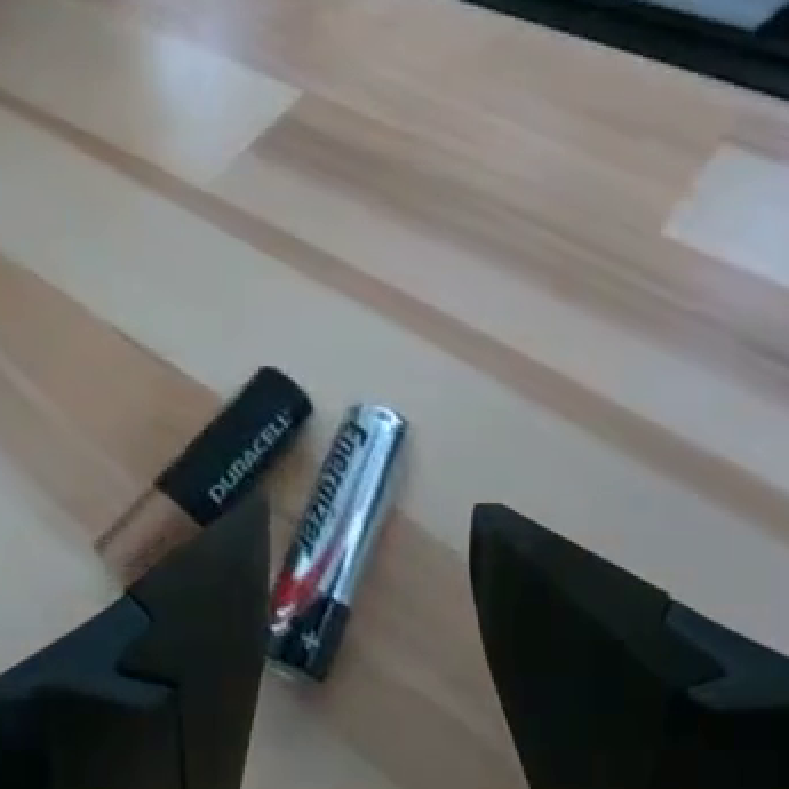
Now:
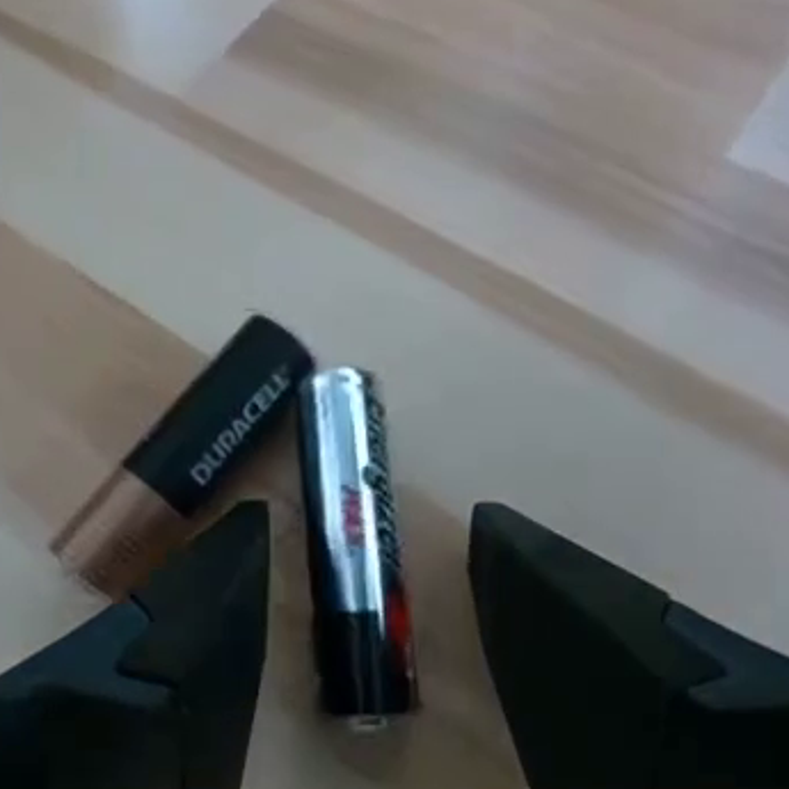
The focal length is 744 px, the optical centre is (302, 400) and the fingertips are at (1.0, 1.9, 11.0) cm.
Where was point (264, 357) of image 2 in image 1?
[270, 402]
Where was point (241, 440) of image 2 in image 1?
[250, 467]
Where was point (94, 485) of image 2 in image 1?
[130, 501]
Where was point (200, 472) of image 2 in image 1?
[216, 492]
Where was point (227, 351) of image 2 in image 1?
[240, 396]
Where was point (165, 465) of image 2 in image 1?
[188, 485]
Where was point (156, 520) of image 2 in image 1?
[179, 529]
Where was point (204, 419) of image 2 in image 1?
[220, 450]
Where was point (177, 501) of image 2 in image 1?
[197, 515]
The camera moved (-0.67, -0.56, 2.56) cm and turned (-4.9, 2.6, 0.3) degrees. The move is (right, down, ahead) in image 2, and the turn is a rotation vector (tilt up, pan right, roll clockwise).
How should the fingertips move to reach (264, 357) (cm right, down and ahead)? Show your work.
Same point in image 1: (270, 402)
Lens distortion: small
With the camera's turn undone = (270, 402) rotated by (4.9, -2.6, -0.3) degrees = (236, 338)
Shift in x = 236 - 264 = -28 px
Pixels from centre = 236 - 302 = -66 px
Depth = (focal length · move right - pixels from centre · move ahead) / shift = (744 · (-0.67) - (-66) · 2.56) / (-28) = (-498.48 - (-168.96)) / (-28) = -329.52 / (-28) = 11.8 cm
Right of the camera = (x - centre x) · depth / focal length = (264 - 302) · 11.8 / 744 = -0.6 cm
Down from the camera = (y - centre y) · depth / focal length = (357 - 400) · 11.8 / 744 = -0.7 cm
From the fingertips = (right, down, depth) - fingertips = (-0.6, -0.7, 11.8) - (1.0, 1.9, 11.0) = (-1.6, -2.6, 0.8) cm
Between the fingers? no
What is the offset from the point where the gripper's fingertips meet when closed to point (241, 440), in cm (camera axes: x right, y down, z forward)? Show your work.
Same point in image 1: (250, 467)
Lens distortion: small
With the camera's turn undone = (250, 467) rotated by (4.9, -2.6, -0.3) degrees = (216, 404)
Shift in y = 404 - 440 = -36 px
Pixels from centre = 404 - 400 = 4 px
Depth = (focal length · move down - pixels from centre · move ahead) / shift = (744 · (-0.56) - 4 · 2.56) / (-36) = (-416.64 - 10.24) / (-36) = -426.88 / (-36) = 11.9 cm
Right of the camera = (x - centre x) · depth / focal length = (241 - 302) · 11.9 / 744 = -1.0 cm
Down from the camera = (y - centre y) · depth / focal length = (440 - 400) · 11.9 / 744 = 0.6 cm
From the fingertips = (right, down, depth) - fingertips = (-1.0, 0.6, 11.9) - (1.0, 1.9, 11.0) = (-2.0, -1.3, 0.9) cm
Between the fingers? maybe
